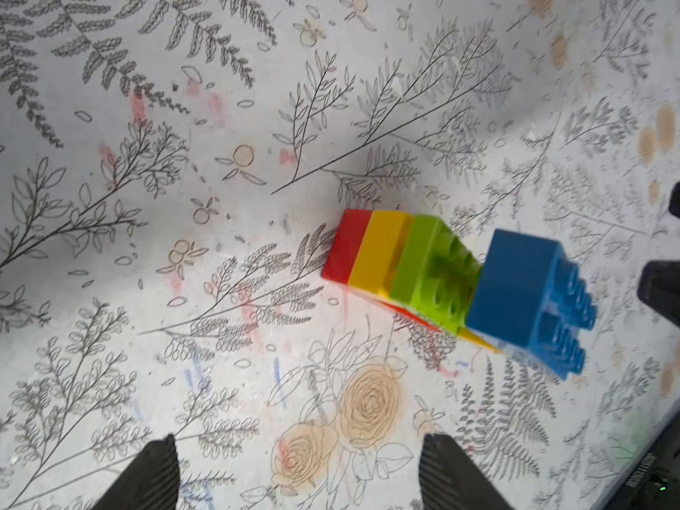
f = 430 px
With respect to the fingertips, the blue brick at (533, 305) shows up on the right side of the frame.
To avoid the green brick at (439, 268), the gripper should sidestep left.
